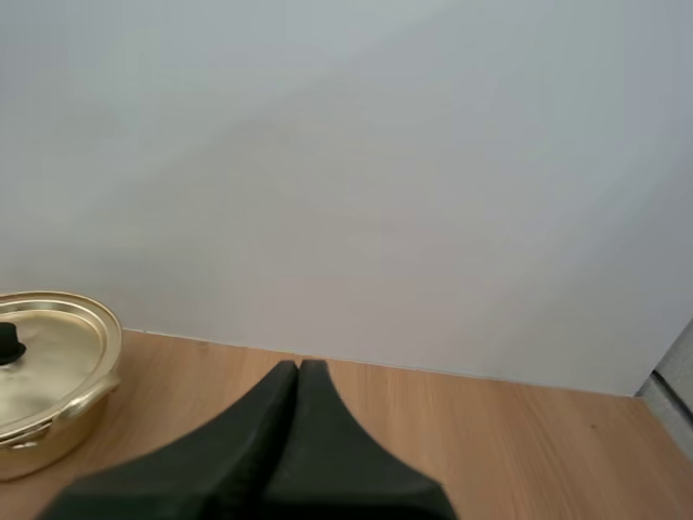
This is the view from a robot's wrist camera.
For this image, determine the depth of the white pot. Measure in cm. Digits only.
can't see any white pot
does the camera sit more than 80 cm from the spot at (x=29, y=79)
no
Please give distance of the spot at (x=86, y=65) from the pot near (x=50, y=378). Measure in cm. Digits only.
25.1
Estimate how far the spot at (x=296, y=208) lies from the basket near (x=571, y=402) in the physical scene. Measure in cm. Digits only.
not visible
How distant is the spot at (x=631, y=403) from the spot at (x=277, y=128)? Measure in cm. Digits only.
52.4
